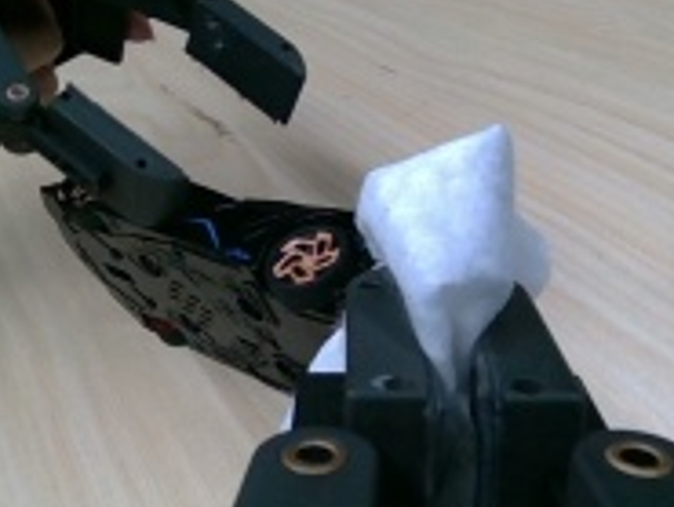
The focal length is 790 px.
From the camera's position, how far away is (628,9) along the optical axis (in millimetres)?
365

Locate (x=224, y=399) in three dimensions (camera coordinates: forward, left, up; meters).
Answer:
(0.252, 0.036, -0.046)

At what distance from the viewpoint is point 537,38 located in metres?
0.368

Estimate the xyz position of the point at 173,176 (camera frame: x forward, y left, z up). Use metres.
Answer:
(0.202, 0.041, 0.019)

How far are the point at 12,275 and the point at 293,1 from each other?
24.7cm

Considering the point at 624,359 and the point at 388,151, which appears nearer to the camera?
the point at 624,359

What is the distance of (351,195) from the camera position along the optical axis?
0.315 meters

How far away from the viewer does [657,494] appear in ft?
0.204

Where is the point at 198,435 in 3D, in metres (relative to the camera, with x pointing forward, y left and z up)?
(0.244, 0.042, -0.056)

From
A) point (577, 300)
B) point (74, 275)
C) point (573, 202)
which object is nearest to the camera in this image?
point (577, 300)

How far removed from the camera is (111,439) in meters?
0.253

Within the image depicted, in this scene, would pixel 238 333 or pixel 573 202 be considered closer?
pixel 238 333

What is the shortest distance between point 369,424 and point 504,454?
1.3cm

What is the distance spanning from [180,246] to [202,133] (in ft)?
0.639

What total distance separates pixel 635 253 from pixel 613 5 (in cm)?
17.5

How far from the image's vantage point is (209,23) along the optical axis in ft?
0.777

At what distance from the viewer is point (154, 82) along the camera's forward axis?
45.9cm

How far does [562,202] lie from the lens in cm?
27.5

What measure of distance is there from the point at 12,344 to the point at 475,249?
26.0 cm

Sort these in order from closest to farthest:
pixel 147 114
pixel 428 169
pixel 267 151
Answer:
1. pixel 428 169
2. pixel 267 151
3. pixel 147 114

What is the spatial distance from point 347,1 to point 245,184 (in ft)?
0.573

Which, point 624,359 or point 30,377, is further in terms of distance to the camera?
point 30,377

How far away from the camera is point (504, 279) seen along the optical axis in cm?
9.2
